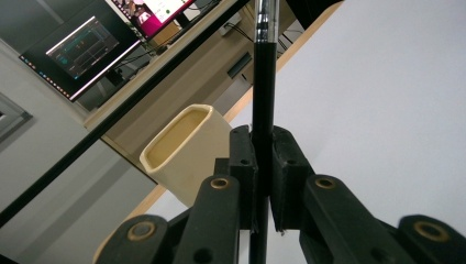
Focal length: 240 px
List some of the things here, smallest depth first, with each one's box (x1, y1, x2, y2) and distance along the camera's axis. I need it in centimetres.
cream ceramic cup: [140, 105, 231, 207]; 20.1 cm
black computer monitor: [20, 0, 141, 101]; 151.3 cm

